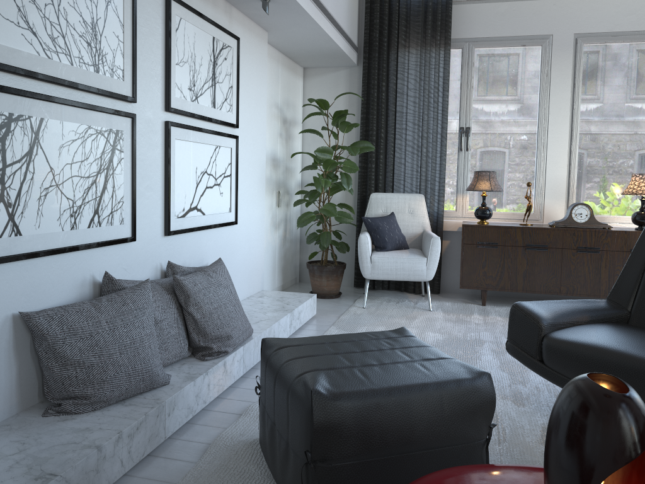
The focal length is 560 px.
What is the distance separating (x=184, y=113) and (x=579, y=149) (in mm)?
3175

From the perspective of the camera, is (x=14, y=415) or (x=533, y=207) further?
(x=533, y=207)

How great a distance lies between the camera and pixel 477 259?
13.5ft

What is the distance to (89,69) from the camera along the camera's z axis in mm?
1990

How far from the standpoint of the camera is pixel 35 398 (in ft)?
5.99

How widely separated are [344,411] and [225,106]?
2111 mm

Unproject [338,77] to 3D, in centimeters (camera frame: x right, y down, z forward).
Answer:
(14, -122, 481)

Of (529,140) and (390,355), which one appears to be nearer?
(390,355)

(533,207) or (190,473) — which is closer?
(190,473)

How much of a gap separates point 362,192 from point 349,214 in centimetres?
58

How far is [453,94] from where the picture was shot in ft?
15.1

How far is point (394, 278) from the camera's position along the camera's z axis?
3.98 m

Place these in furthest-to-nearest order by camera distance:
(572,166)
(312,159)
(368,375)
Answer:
(312,159) > (572,166) > (368,375)

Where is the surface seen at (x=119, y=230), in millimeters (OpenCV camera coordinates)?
(-802, 42, 2204)

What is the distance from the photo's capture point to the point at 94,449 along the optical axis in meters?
1.53

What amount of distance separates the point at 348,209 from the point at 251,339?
2040mm

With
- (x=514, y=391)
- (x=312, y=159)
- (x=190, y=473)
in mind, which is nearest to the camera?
(x=190, y=473)

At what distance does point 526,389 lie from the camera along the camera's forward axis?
2.47 metres

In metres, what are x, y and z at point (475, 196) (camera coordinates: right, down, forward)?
(1.26, -0.19, 4.60)

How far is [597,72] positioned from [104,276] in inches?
155

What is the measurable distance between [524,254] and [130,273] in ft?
9.32

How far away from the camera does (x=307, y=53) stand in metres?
4.33

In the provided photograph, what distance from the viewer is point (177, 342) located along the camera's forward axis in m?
2.24
